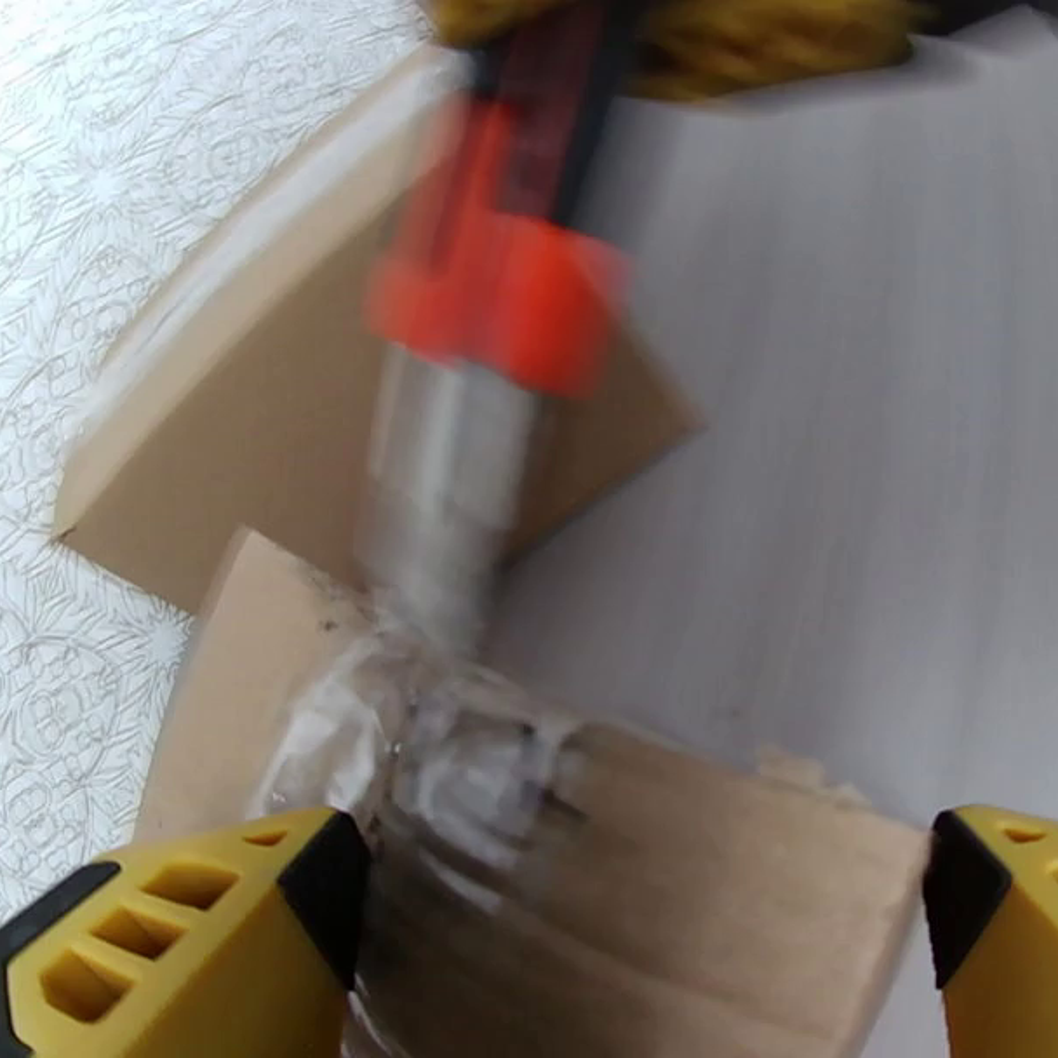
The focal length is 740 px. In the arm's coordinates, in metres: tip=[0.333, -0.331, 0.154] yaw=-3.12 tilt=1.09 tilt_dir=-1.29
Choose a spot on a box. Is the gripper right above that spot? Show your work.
Box: pixel (228, 416)
Going straight down, the gripper lands at: (654, 864)
Error right in the picture ≈ -0.145 m
Error up in the picture ≈ 0.127 m
Picture right, in the arm's axes = (cos(yaw), sin(yaw)) = (cos(-3.12), sin(-3.12)) = (-1.000, -0.022)
Picture up, in the arm's axes = (-sin(yaw), cos(yaw)) = (0.022, -1.000)
Move = error right * picture right + error up * picture up = -0.145 * (-1.000, -0.022) + 0.127 * (0.022, -1.000) = (0.148, -0.124) m
New position = tip + move = (0.333, -0.331) + (0.148, -0.124) = (0.481, -0.455) m
Length of the move = sqrt(0.148^2 + (-0.124)^2) = 0.193 m
Lined up (within 0.02 m)? 0.193 >= 0.02, so no
